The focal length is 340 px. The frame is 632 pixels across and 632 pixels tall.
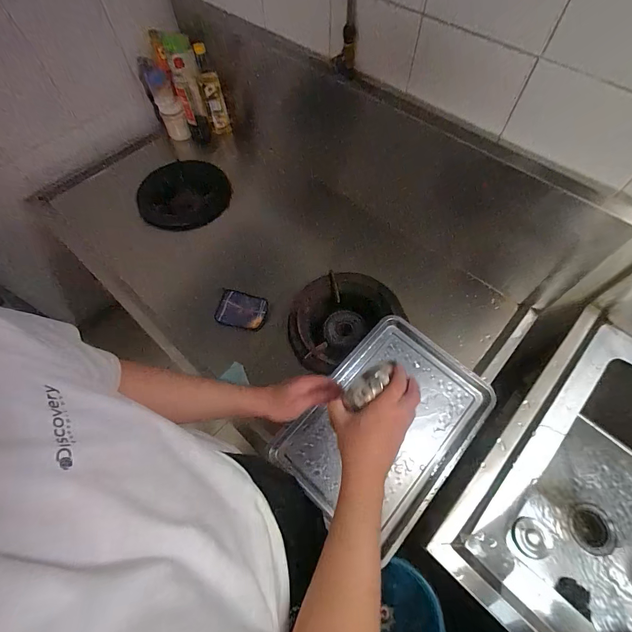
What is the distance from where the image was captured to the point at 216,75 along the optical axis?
1.164 metres

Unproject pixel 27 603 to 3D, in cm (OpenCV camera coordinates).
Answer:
(-14.5, 14.4, 16.9)

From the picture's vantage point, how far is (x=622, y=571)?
781 millimetres

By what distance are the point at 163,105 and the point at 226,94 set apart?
0.230 metres

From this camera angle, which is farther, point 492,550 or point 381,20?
point 381,20

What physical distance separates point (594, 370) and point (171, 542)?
0.868 metres

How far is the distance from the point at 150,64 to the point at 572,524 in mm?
1813

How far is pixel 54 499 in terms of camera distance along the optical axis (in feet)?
0.671

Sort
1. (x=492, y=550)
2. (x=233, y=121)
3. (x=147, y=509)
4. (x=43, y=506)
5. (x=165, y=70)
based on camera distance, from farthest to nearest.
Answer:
(x=233, y=121) > (x=165, y=70) > (x=492, y=550) > (x=147, y=509) > (x=43, y=506)

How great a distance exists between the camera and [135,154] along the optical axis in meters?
1.183

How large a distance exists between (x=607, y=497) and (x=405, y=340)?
64.8cm

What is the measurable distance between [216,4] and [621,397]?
63.13 inches

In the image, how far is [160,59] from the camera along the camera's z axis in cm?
110.8

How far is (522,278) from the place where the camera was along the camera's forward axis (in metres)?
0.922

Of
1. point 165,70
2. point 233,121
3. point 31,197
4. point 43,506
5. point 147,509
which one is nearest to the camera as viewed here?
point 43,506

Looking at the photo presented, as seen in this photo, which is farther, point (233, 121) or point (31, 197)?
point (233, 121)

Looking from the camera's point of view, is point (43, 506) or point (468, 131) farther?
point (468, 131)

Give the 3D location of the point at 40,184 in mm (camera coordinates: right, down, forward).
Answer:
(-841, -402, 1029)

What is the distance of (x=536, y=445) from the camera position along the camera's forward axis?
679mm

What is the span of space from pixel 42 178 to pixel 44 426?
3.758 feet

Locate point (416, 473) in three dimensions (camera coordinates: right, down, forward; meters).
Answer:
(0.218, 0.340, 0.728)

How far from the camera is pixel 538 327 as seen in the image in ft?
2.889

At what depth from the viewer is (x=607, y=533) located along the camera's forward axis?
2.680 feet
